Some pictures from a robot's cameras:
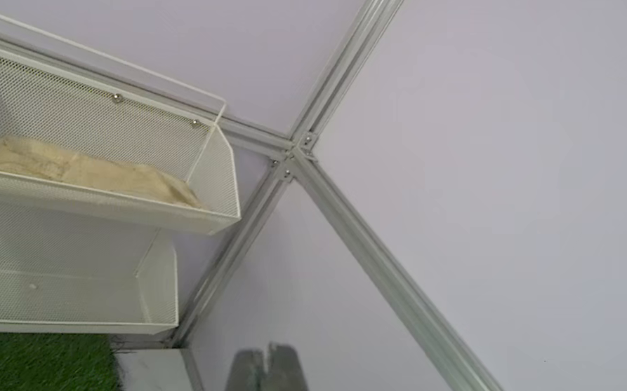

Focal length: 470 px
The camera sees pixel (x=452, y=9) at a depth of 62 centimetres.
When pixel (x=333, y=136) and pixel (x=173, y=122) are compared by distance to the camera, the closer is pixel (x=173, y=122).
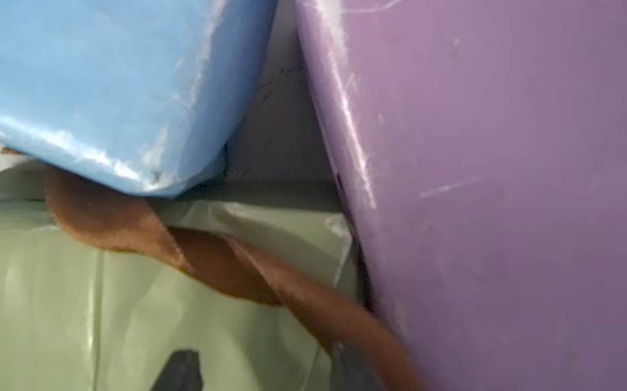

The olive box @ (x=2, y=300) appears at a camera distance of 11 centimetres.
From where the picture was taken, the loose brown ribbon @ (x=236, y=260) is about 11 centimetres away.
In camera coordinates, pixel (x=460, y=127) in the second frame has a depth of 10 centimetres.
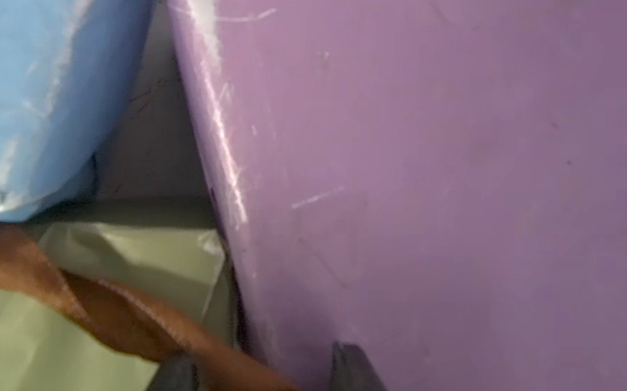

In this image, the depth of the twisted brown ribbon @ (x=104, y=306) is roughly 10 centimetres.
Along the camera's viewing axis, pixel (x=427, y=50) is 10 centimetres out.
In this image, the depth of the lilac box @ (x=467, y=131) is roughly 11 centimetres.
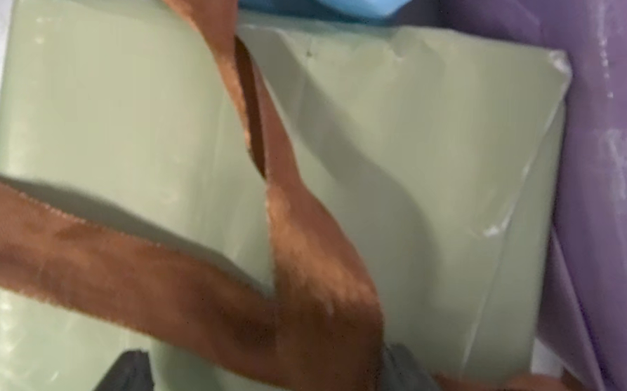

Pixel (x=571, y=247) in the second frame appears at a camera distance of 10 centimetres.
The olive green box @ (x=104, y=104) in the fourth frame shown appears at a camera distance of 10 centimetres.
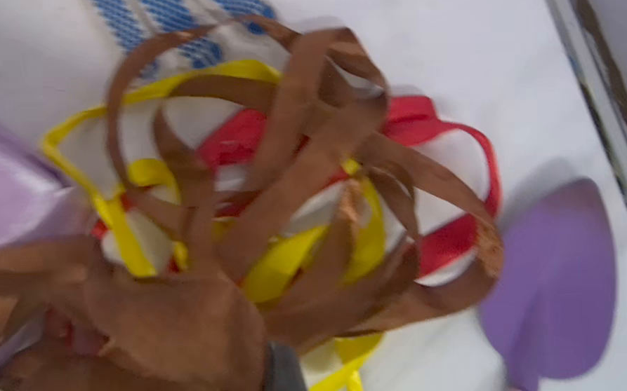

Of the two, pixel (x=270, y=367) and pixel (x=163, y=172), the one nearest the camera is pixel (x=270, y=367).
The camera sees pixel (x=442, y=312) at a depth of 25 centimetres.
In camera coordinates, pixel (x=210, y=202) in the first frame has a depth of 62 centimetres.
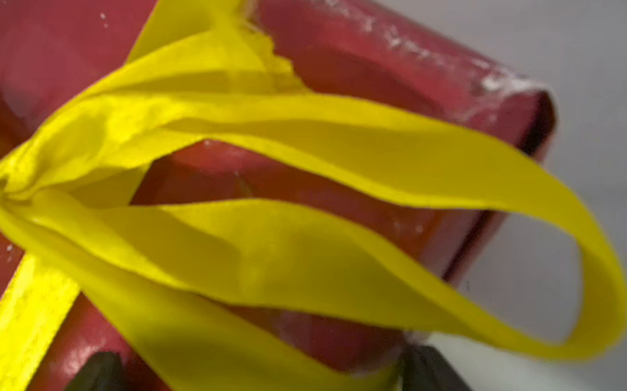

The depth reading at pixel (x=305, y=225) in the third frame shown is 10 centimetres.
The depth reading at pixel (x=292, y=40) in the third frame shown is 9 centimetres.
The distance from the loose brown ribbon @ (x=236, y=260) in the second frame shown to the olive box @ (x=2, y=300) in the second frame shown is 6 centimetres.
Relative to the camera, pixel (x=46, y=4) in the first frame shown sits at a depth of 46 centimetres.
